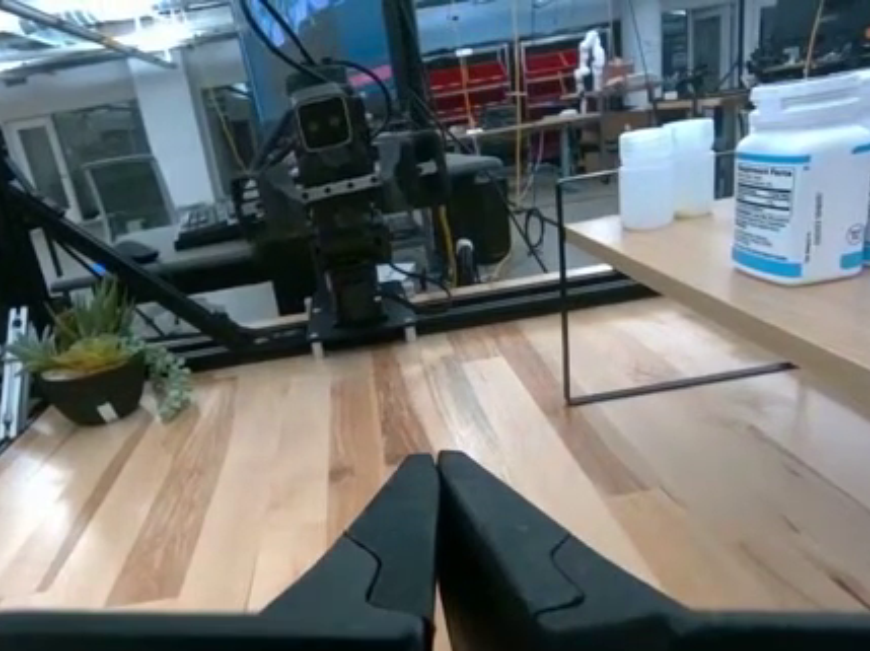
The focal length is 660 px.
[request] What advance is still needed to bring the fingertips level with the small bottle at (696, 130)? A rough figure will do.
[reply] Approx. 37 centimetres.
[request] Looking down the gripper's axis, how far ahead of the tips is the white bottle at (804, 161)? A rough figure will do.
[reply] About 19 centimetres, forward only.
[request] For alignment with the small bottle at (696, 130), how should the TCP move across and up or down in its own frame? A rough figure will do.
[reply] Move the gripper 20 centimetres right and 5 centimetres up.
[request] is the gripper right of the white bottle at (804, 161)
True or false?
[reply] false
